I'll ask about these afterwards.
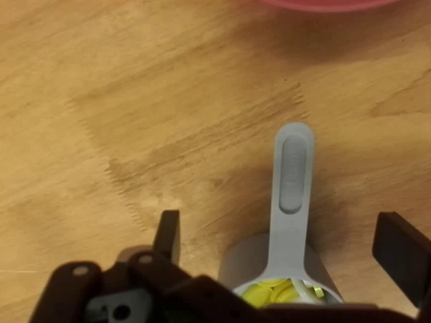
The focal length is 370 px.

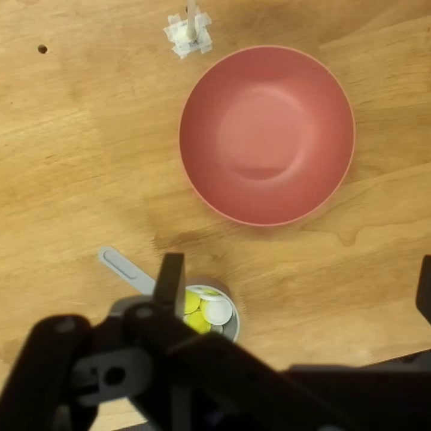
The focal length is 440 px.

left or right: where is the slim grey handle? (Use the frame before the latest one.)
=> Right.
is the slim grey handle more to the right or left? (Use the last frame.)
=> Left.
